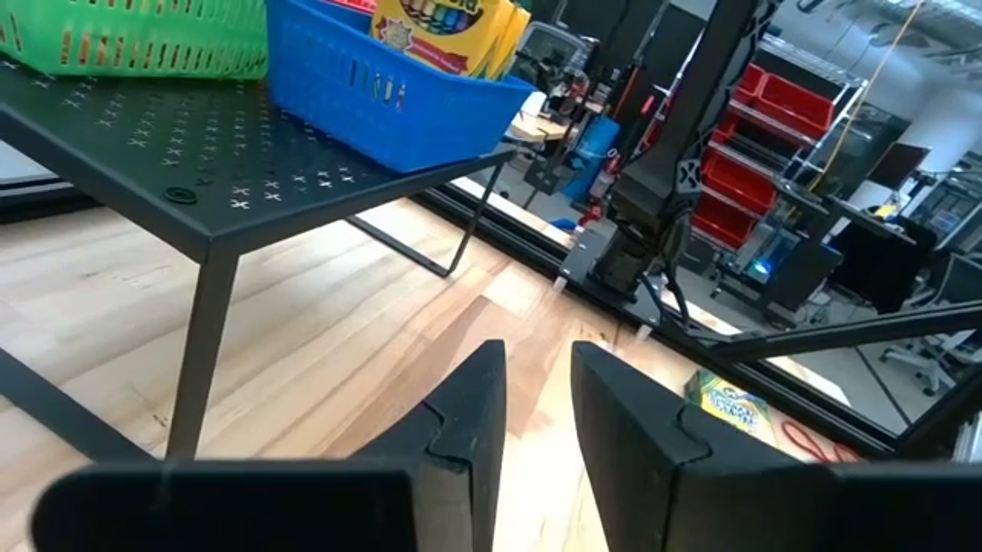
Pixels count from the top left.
Determine the axial distance between the fingertips and the yellow crayon box located at (714, 393). Roughly is fine. Spell it out.
Thirty centimetres

What lateral offset separates the yellow crayon box located at (714, 393) from the gripper's fingertips? Roughly is fine. Spell it out.
Nineteen centimetres right

Is the blue basket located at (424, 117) within 3 centimetres of the gripper's line of approach?
No

